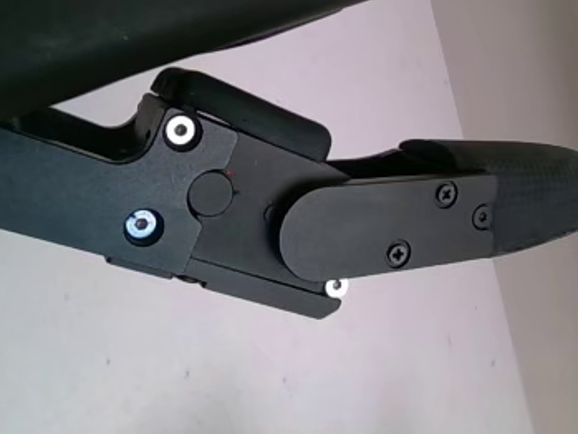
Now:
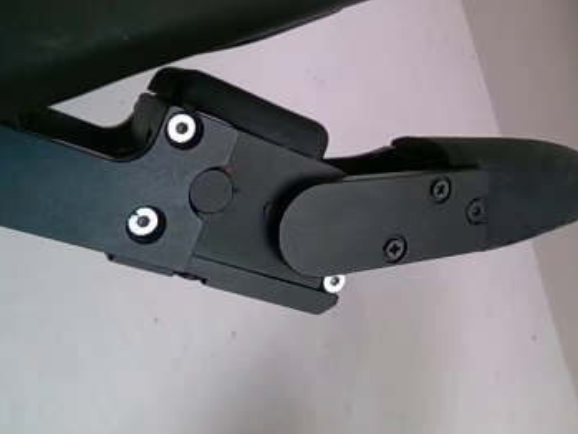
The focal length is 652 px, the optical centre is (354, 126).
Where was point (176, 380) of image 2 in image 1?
[125, 423]
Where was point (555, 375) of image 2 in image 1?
[512, 399]
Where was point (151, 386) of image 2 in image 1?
[98, 431]
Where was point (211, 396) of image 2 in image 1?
out of view
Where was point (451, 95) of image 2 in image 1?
[421, 121]
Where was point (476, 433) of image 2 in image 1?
out of view
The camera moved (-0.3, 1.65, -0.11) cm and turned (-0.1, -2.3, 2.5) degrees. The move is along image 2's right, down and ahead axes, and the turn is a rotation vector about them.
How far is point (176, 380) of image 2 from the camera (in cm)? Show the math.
Match in image 1: (125, 423)
Lens distortion: small
With the camera's turn undone = (125, 423) rotated by (0.1, 2.3, -2.5) degrees = (167, 427)
Parallax in y = 427 - 380 = 47 px
Pixels from centre = 427 - 126 = 301 px
Depth = (focal length * move down - pixels from centre * move ahead) / parallax = (652 * 1.65 - 301 * (-0.11)) / 47 = (1075.8 - (-33.11)) / 47 = 1108.91 / 47 = 23.6 cm
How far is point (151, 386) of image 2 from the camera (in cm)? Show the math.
Match in image 1: (98, 431)
Lens distortion: small
With the camera's turn undone = (98, 431) rotated by (0.1, 2.3, -2.5) degrees = (141, 435)
Parallax in y = 435 - 386 = 49 px
Pixels from centre = 435 - 126 = 309 px
Depth = (focal length * move down - pixels from centre * move ahead) / parallax = (652 * 1.65 - 309 * (-0.11)) / 49 = (1075.8 - (-33.99)) / 49 = 1109.79 / 49 = 22.6 cm
